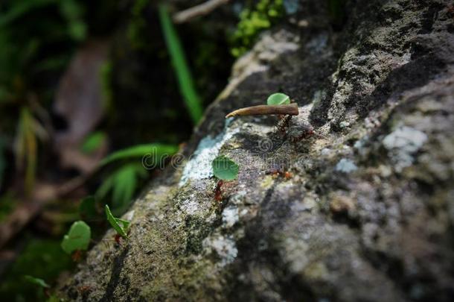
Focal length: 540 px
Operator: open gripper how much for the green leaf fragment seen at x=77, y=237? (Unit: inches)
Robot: Around 0.3 inches.
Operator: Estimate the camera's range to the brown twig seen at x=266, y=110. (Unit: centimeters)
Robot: Around 16.7 centimeters.
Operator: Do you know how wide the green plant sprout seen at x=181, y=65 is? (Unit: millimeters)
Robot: Around 6 millimeters.
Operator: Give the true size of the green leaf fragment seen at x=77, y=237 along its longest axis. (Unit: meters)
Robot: Around 0.012 meters.
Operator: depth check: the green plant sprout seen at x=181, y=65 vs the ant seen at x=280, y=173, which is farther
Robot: The green plant sprout.
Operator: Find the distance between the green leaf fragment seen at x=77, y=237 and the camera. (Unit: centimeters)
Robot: Around 18.0 centimeters.
